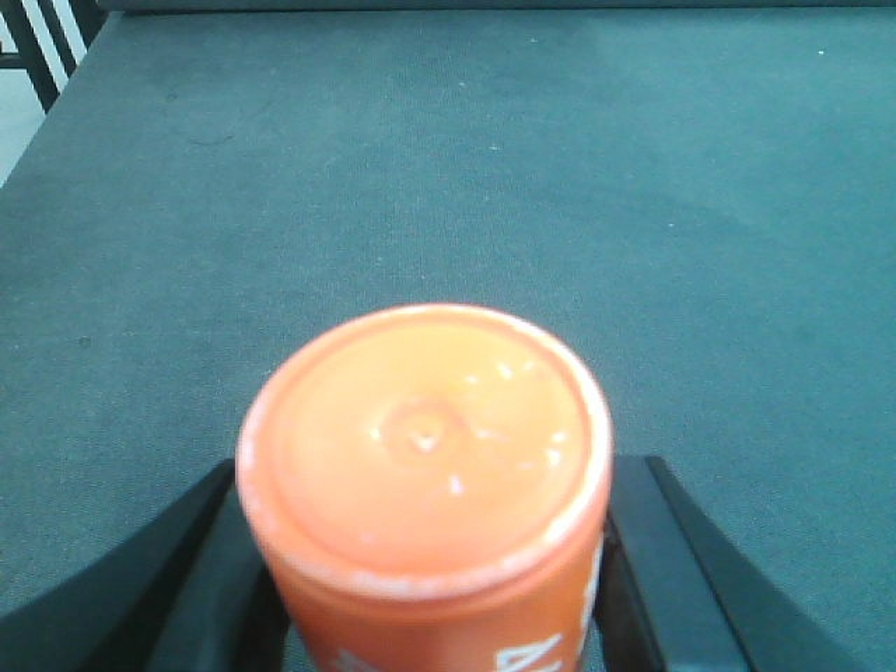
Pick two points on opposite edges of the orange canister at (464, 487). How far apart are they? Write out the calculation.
Real size ≈ 4.4 cm
Opposite edges: (238, 487), (608, 487)
Apparent size = 608 - 238 = 370 px
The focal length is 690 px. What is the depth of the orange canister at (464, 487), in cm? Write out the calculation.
Depth = focal length × real size / apparent size = 690 × 4.4 / 370 = 8.2 cm
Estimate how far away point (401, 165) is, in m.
0.621
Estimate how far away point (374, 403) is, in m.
0.093
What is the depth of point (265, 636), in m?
0.089
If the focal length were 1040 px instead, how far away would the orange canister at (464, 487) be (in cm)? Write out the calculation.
Depth = focal length × real size / apparent size = 1040 × 4.4 / 370 = 12.4 cm
